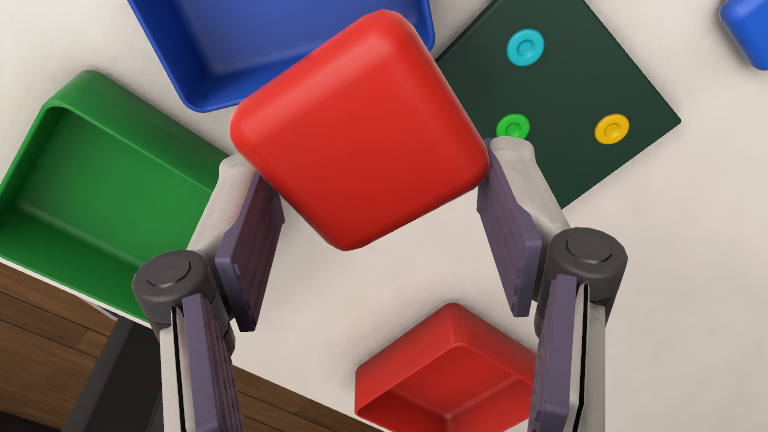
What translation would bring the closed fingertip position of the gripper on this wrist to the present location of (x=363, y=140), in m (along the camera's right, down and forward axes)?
(-0.003, -0.015, -0.019)

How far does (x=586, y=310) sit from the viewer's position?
89 mm

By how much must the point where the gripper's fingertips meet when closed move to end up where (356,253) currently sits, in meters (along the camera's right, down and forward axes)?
(-0.019, 0.031, 0.243)

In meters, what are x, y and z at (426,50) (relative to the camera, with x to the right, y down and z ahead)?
(0.010, -0.037, 0.113)

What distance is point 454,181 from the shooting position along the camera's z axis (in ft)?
0.411

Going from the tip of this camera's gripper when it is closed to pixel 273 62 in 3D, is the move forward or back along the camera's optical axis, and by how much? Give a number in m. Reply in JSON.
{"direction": "forward", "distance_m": 0.144}

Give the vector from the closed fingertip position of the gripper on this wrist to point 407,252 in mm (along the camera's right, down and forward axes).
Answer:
(19, 31, 244)

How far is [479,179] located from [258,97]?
57mm

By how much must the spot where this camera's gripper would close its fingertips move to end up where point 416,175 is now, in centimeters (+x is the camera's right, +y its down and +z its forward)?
(0.9, -0.7, -1.2)

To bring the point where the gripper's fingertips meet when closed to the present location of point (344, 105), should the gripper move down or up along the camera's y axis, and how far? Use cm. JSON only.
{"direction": "up", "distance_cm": 2.2}

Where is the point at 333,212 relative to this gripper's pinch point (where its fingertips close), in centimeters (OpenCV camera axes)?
(-1.2, 0.2, -0.6)

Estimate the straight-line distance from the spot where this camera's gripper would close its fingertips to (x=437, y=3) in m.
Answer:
0.176

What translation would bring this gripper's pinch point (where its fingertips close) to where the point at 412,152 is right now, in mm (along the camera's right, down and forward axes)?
(8, -12, -17)

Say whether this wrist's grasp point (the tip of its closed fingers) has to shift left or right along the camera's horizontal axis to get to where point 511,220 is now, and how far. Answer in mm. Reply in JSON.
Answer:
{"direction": "right", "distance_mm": 30}

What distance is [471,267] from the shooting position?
1.287 feet

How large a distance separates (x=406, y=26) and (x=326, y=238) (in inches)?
2.34

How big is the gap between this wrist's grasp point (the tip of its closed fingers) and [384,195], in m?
0.009

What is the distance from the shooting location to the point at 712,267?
40.1 centimetres

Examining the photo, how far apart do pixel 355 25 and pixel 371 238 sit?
55 millimetres

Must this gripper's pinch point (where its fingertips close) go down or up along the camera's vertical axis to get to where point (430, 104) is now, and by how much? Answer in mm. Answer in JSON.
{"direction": "up", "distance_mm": 22}
